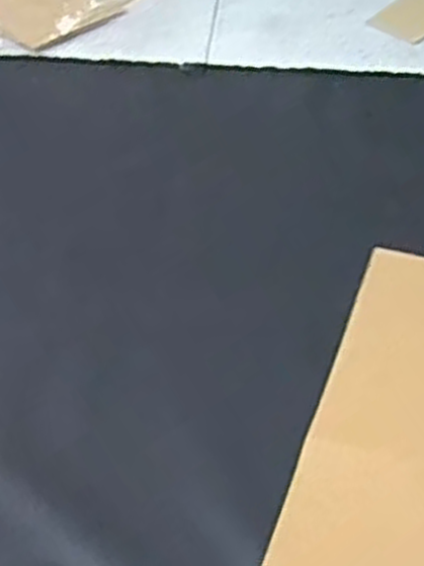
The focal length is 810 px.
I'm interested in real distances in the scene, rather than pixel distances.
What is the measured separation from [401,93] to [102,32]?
43.3 cm

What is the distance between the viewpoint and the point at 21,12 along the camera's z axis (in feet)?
3.788

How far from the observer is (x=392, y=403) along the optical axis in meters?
0.726

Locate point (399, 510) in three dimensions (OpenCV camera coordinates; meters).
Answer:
(0.156, 0.191, 0.653)

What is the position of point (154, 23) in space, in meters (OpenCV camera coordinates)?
(-0.077, -0.373, 1.218)

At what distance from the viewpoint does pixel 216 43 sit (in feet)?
3.933

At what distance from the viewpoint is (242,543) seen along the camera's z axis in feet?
2.134

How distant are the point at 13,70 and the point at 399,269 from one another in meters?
0.586

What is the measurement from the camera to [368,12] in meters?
1.206

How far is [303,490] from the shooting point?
2.223ft

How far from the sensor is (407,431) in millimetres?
707

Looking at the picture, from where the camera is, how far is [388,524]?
2.121 feet

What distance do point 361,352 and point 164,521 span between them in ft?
0.806

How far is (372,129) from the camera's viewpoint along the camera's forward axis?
1.053 meters

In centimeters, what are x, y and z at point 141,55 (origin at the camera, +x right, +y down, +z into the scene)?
(-9.3, -31.6, 117.5)
